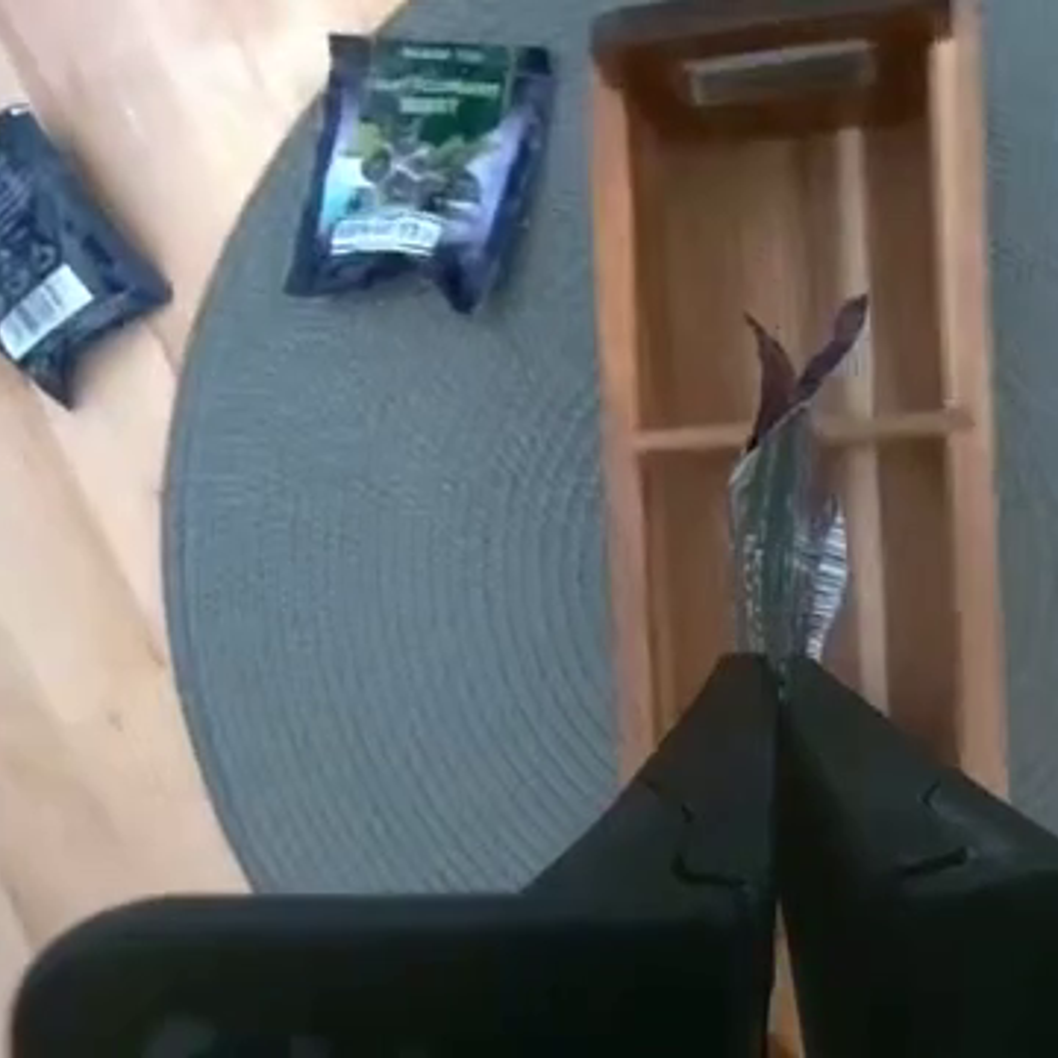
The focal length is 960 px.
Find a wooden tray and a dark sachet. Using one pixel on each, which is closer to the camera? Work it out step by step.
Wooden tray: at (789, 107), depth ≈ 21.6 cm
Dark sachet: at (39, 268), depth ≈ 27.5 cm
Compare the depths: 21.6 < 27.5
Closer to the camera: wooden tray
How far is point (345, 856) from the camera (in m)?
0.27
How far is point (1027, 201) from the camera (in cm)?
22.9
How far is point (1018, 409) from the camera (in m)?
0.23
